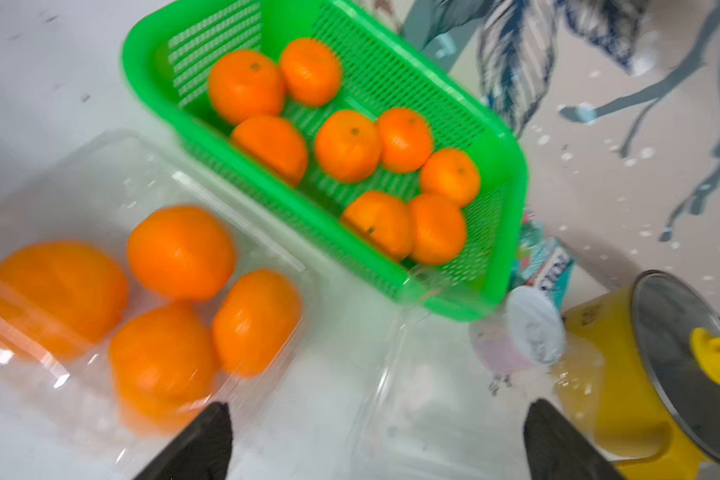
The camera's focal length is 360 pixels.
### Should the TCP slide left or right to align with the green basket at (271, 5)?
The answer is left.

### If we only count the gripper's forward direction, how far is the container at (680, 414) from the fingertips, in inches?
5.7 inches forward.

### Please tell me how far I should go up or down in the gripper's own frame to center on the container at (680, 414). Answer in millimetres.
Move 195 millimetres down.

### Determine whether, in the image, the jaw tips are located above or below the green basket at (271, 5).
In the image, the jaw tips are below the green basket at (271, 5).

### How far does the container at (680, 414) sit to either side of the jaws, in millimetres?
My estimate is 257 millimetres to the right.

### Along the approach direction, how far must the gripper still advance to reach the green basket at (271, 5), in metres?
About 0.401 metres.

